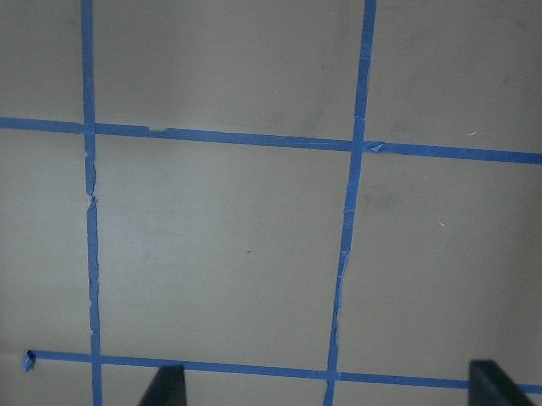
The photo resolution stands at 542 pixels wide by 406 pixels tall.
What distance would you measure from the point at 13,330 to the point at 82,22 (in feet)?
1.020

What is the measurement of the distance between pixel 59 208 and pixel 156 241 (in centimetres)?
9.5

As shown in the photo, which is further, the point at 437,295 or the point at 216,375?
the point at 216,375

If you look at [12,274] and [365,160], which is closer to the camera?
[365,160]

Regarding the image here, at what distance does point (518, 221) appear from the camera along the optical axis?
1.399 feet

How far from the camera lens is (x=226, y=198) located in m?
0.435

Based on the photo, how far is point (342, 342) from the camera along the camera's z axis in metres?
0.466

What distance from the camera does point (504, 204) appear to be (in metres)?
0.423

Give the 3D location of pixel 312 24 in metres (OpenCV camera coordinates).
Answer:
(0.035, -0.152, 0.395)

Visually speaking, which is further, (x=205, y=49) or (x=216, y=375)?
(x=216, y=375)

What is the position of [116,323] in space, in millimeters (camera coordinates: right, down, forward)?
(-155, 121, 472)

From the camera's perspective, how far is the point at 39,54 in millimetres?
413

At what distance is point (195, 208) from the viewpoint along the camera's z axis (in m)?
0.439

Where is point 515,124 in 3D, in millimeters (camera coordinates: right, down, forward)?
(217, -70, 406)

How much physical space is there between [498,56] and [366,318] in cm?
26.9

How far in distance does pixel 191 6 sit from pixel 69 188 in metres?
0.199

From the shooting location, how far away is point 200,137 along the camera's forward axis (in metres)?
0.422

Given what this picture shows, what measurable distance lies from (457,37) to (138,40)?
0.273 metres

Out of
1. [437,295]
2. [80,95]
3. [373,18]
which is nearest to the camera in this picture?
[373,18]

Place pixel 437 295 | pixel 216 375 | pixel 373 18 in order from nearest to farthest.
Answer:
pixel 373 18, pixel 437 295, pixel 216 375

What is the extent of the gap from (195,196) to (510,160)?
28.9 centimetres

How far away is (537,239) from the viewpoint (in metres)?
0.430

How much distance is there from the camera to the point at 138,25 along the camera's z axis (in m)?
0.403
